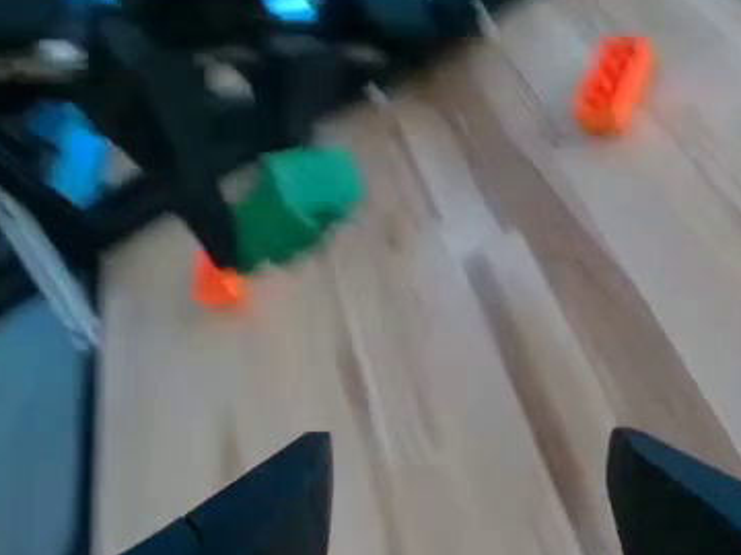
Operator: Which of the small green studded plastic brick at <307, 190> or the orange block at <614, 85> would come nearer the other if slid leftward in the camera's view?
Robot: the orange block
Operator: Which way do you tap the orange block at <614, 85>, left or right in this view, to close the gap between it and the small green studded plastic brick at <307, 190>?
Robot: left
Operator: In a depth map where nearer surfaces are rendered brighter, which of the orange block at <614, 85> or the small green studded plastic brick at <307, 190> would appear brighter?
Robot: the small green studded plastic brick
